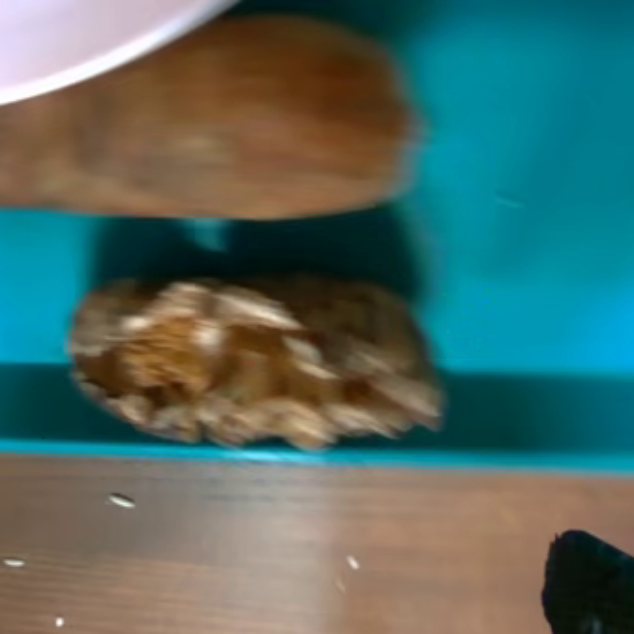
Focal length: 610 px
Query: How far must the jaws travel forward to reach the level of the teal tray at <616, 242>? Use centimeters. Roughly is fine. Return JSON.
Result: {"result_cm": 3}
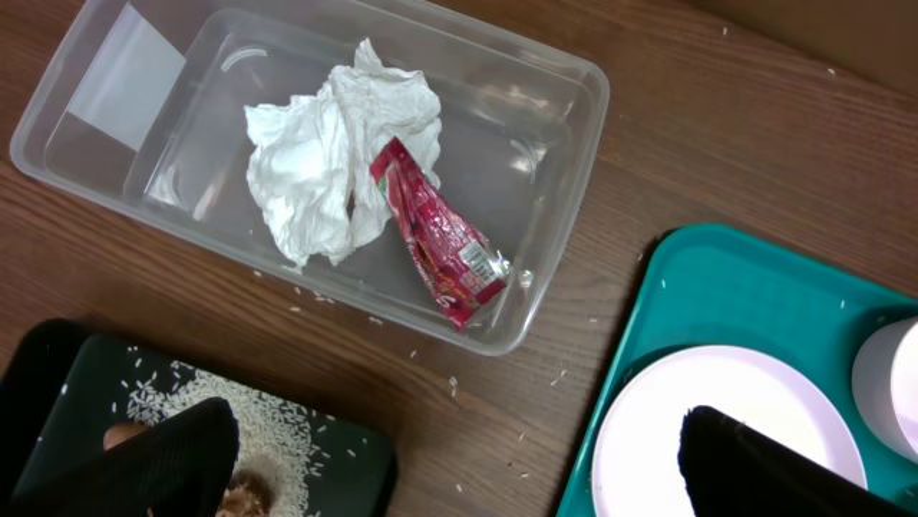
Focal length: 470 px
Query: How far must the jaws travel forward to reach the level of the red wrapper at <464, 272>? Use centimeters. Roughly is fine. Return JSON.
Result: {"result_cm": 23}
